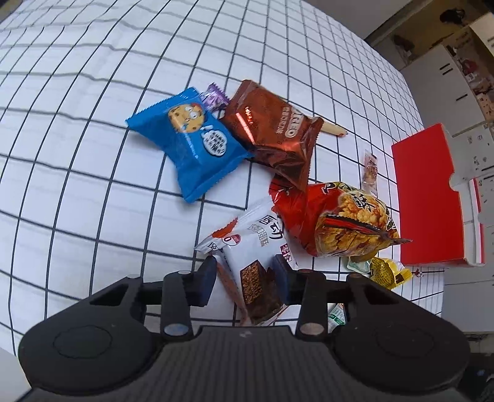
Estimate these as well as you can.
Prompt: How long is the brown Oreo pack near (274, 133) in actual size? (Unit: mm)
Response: 83

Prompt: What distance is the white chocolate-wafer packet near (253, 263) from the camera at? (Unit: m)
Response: 0.143

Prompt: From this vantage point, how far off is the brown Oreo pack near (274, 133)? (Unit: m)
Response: 0.172

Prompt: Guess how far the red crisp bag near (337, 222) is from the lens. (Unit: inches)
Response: 5.3

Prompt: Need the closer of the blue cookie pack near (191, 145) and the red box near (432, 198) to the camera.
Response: blue cookie pack

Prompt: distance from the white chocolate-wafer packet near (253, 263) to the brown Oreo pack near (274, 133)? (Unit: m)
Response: 0.098

